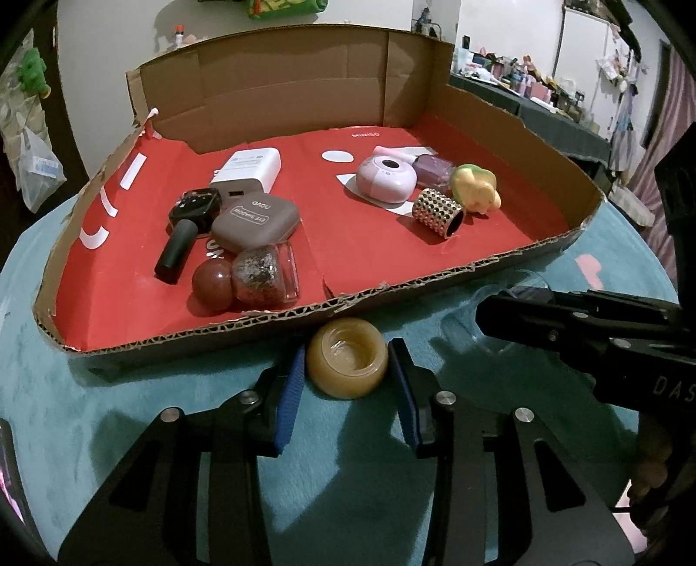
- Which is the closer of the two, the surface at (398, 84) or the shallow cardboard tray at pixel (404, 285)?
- The shallow cardboard tray at pixel (404, 285).
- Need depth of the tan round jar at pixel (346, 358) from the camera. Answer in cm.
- 10.7 cm.
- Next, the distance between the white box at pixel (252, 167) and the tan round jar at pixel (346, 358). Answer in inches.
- 6.1 in.
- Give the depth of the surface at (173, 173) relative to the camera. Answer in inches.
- 8.0 in.
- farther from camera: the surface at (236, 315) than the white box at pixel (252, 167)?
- No.
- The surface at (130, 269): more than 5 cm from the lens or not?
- Yes.
